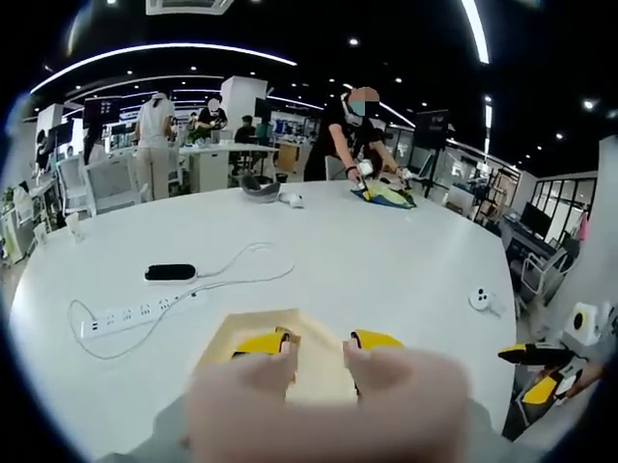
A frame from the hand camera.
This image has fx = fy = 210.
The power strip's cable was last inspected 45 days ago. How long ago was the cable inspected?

It was inspected 45 days ago.

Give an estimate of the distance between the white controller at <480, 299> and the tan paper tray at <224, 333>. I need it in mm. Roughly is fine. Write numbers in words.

Five hundred seventy-nine millimetres

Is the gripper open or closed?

The gripper is open.

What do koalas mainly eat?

Koalas mainly eat eucalyptus leaves.

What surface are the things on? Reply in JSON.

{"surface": "white table"}

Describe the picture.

A gripper with yellow-tipped fingers is over a shallow tan tray on a white table with a power strip and cable, while people stand and work in the office behind.

